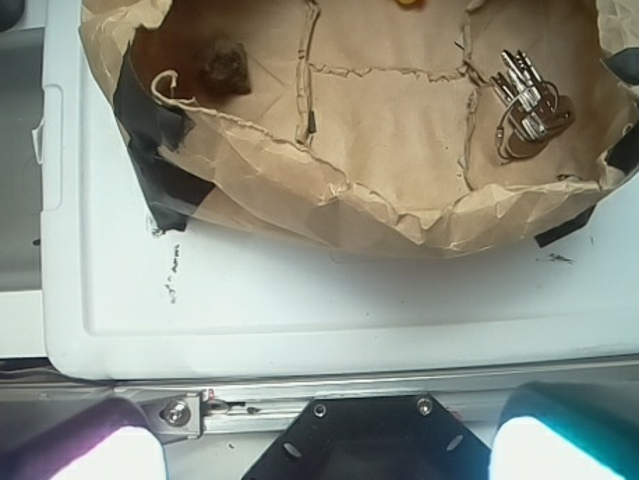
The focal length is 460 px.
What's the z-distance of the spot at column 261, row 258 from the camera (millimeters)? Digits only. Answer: 284
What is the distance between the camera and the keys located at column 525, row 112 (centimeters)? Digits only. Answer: 28.5
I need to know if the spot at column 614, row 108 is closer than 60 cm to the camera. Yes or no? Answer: yes
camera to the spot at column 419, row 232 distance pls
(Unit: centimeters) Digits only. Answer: 17.4
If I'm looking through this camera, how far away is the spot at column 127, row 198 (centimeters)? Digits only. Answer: 28.9
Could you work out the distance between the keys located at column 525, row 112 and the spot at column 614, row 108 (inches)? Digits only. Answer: 2.0
